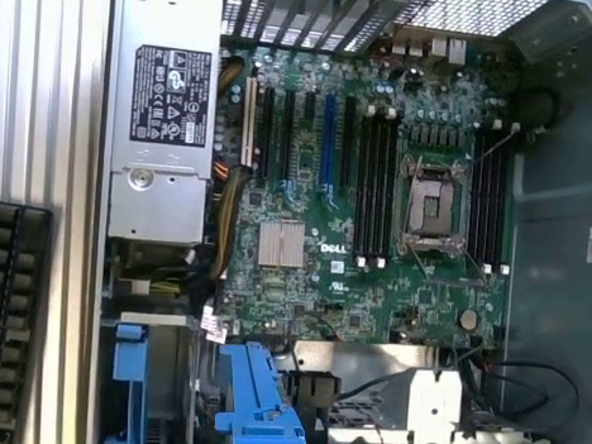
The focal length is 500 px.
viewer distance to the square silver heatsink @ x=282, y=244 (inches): 19.1
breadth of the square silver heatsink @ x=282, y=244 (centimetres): 4.5
